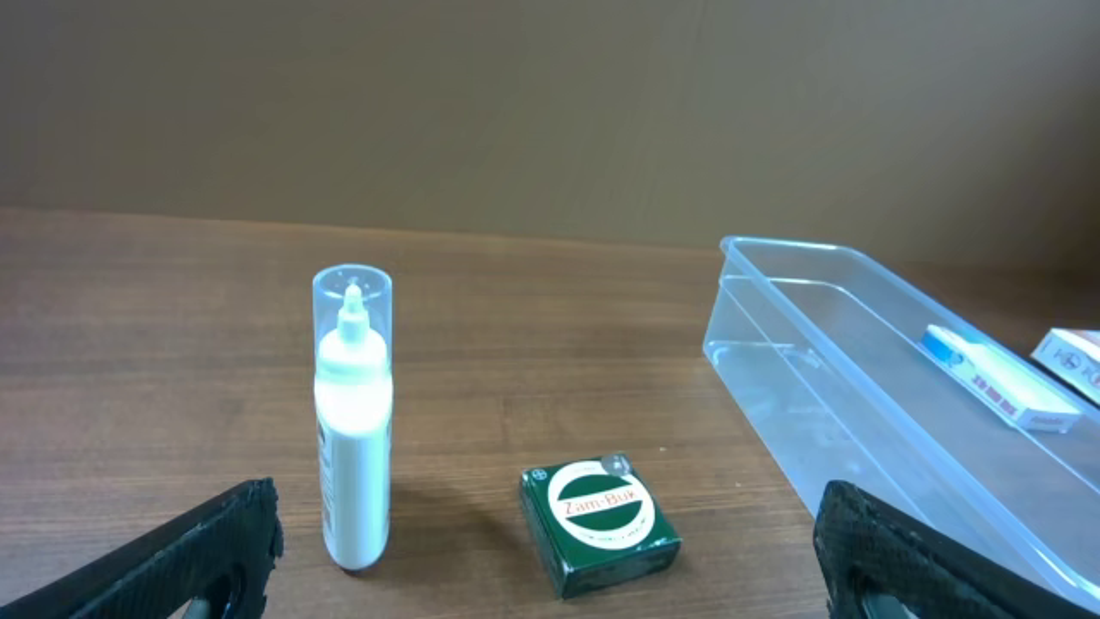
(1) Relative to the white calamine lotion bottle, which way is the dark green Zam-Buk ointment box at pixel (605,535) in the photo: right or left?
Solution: right
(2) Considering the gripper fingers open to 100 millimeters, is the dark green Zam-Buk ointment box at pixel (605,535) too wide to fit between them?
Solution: nope
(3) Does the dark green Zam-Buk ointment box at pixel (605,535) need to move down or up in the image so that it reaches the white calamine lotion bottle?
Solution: up
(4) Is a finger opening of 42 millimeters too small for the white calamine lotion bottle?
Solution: nope
